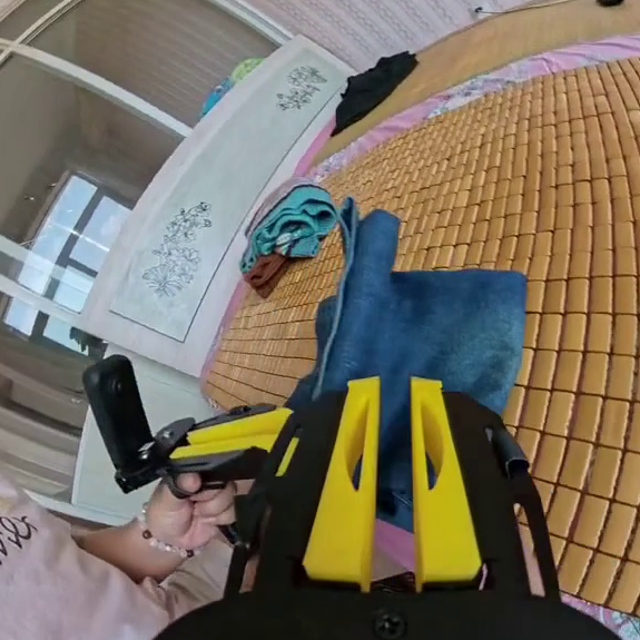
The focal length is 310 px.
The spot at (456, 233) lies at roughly 1.5 feet from the camera.
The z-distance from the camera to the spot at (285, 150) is 5.1 feet.
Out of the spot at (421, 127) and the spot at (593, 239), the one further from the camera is the spot at (421, 127).
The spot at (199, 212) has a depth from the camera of 4.5 feet.
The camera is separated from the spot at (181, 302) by 4.4 feet.
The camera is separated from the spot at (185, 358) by 4.4 feet.
